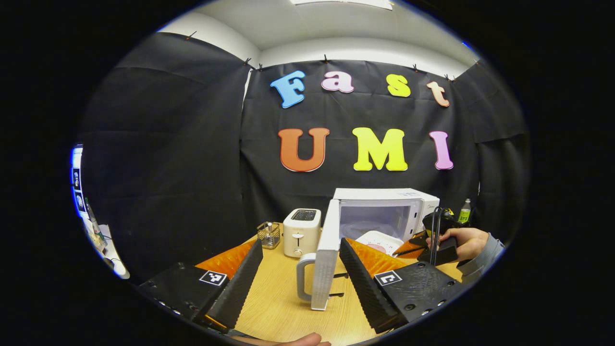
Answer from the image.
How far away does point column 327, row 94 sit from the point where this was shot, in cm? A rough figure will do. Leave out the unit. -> 88
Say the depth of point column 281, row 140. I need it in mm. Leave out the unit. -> 907
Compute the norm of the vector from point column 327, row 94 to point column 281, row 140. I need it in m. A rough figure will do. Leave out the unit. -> 0.46
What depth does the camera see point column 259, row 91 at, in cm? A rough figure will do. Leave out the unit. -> 93
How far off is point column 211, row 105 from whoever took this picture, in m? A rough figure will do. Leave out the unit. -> 0.68
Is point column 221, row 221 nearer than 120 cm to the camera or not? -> Yes
